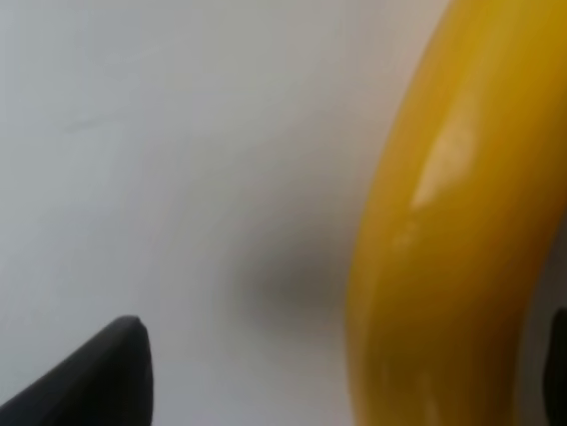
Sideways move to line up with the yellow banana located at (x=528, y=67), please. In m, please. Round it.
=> 0.03 m to the right
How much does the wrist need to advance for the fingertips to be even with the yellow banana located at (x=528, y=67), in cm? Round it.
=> roughly 1 cm
